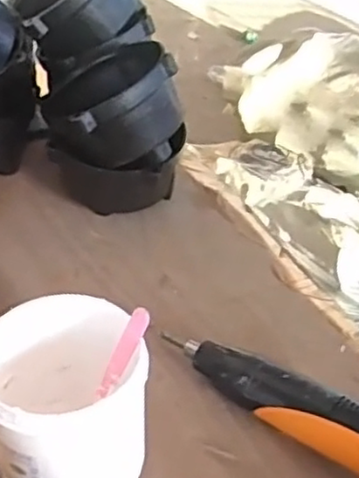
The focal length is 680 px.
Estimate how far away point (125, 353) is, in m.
0.40
